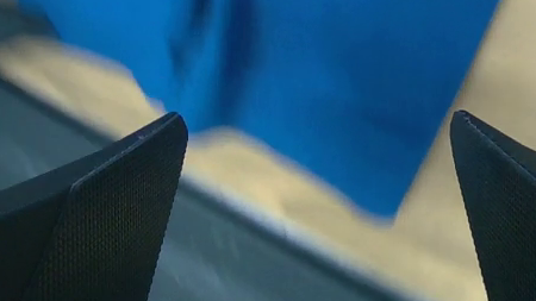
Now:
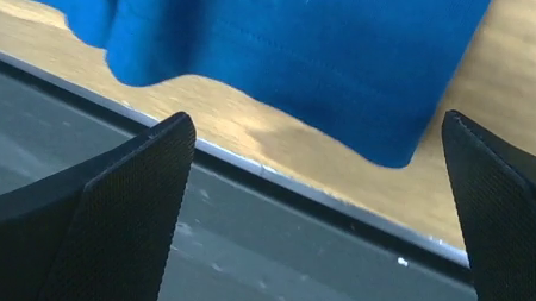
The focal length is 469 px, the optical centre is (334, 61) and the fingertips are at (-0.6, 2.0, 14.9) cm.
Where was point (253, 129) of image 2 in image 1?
[278, 190]
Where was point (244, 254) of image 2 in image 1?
out of view
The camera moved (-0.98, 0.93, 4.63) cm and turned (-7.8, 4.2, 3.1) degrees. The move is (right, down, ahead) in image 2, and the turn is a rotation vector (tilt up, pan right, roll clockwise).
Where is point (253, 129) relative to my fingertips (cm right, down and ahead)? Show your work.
Same point in image 1: (278, 190)
Lens distortion: small
Without the rotation = (278, 190) rotated by (7.8, -4.2, -3.1) degrees = (250, 128)
Parallax in x = 250 - 253 = -3 px, too small to triangulate
Estimated depth: about 18.9 cm
Right of the camera = (x - centre x) * depth / focal length = (253 - 334) * 18.9 / 469 = -3.3 cm
Down from the camera = (y - centre y) * depth / focal length = (129 - 61) * 18.9 / 469 = 2.7 cm
Offset = (right, down, depth) - fingertips = (-3.3, 2.7, 18.9) - (-0.6, 2.0, 14.9) = (-2.7, 0.7, 4.0) cm
Between the fingers? no
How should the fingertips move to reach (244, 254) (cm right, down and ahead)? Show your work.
Same point in image 1: out of view, so can't triangulate
Estimated depth: about 22.4 cm
Right of the camera = (x - centre x) * depth / focal length = (244 - 334) * 22.4 / 469 = -4.3 cm
Down from the camera = (y - centre y) * depth / focal length = (254 - 61) * 22.4 / 469 = 9.2 cm
Offset = (right, down, depth) - fingertips = (-4.3, 9.2, 22.4) - (-0.6, 2.0, 14.9) = (-3.7, 7.2, 7.5) cm
Between the fingers? no
